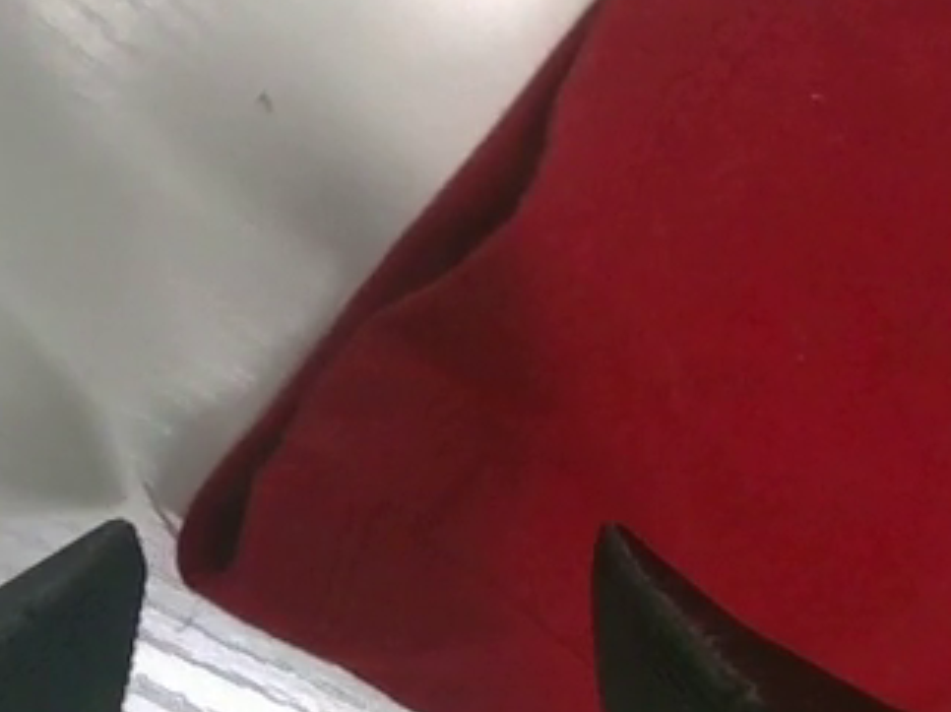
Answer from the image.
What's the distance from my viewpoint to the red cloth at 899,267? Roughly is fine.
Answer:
19 centimeters.
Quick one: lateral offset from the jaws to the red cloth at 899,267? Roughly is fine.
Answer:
Right: 9 centimeters.
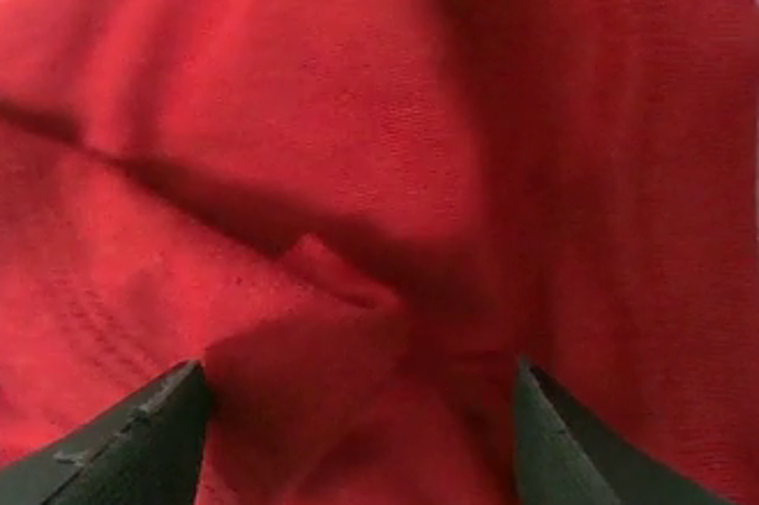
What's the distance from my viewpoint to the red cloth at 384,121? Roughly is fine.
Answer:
14 centimeters.
